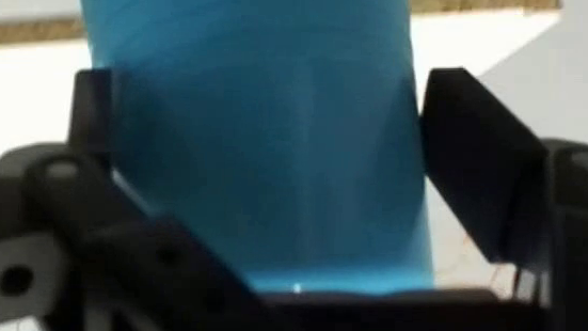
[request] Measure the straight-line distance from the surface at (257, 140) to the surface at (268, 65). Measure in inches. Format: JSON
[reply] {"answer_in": 0.6}
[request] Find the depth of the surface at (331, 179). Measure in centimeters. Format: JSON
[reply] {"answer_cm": 14.7}
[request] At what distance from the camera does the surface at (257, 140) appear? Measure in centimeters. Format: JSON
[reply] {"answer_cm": 14.6}
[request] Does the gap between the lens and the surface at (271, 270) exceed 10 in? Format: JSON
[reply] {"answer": false}
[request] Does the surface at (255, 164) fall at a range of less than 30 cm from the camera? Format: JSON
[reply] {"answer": true}
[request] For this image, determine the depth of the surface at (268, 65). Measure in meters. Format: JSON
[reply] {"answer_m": 0.147}
